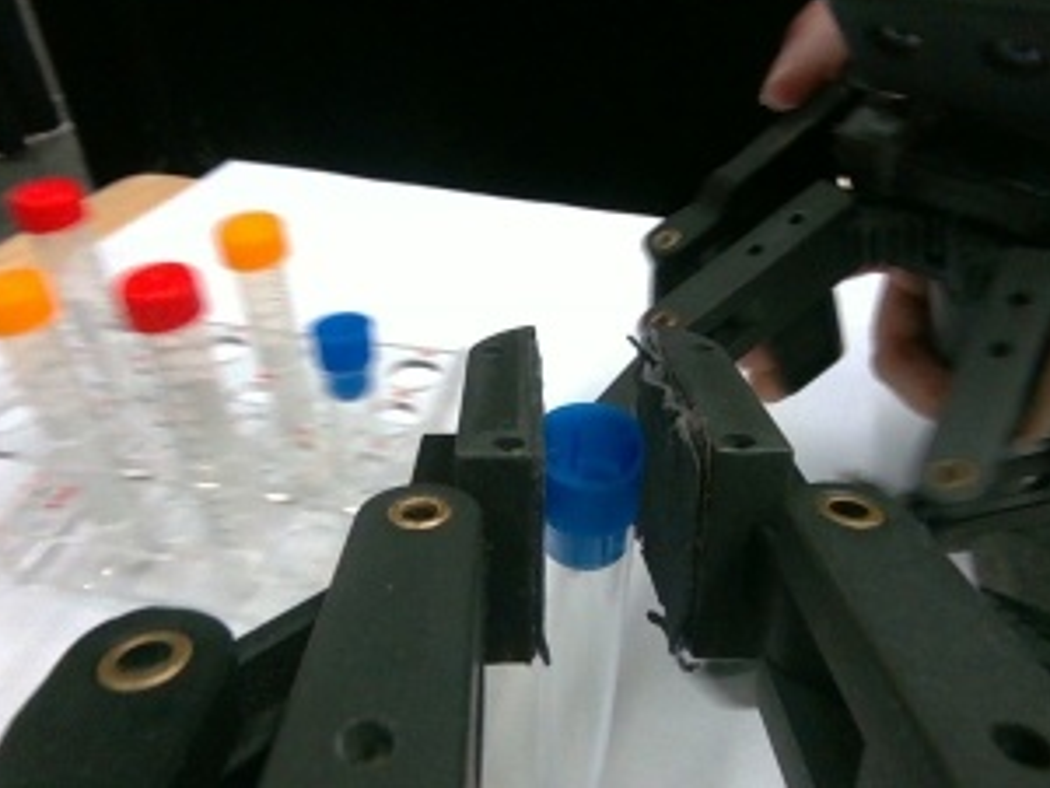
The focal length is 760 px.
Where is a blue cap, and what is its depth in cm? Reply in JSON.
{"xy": [344, 327], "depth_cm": 19.7}
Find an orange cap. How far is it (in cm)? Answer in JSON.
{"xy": [253, 232], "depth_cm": 23.3}
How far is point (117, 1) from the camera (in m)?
1.24
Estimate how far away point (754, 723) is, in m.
0.23
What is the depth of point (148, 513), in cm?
25.8
